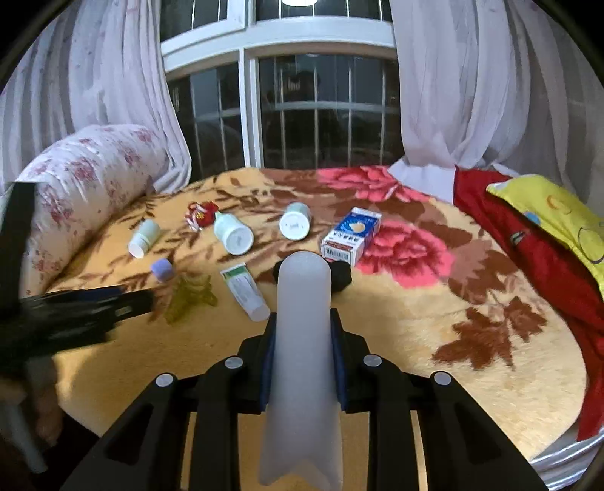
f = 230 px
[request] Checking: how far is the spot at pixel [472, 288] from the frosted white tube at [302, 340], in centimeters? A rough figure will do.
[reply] Roughly 29 cm.
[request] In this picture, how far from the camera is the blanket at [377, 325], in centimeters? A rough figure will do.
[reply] Roughly 23 cm.
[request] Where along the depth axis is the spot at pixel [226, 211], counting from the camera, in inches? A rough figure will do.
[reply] Roughly 19 in.
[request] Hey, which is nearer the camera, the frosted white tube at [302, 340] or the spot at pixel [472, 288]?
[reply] The frosted white tube at [302, 340].
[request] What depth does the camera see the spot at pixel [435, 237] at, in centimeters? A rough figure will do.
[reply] Roughly 36 cm.
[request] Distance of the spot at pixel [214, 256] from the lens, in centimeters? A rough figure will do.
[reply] Roughly 34 cm.
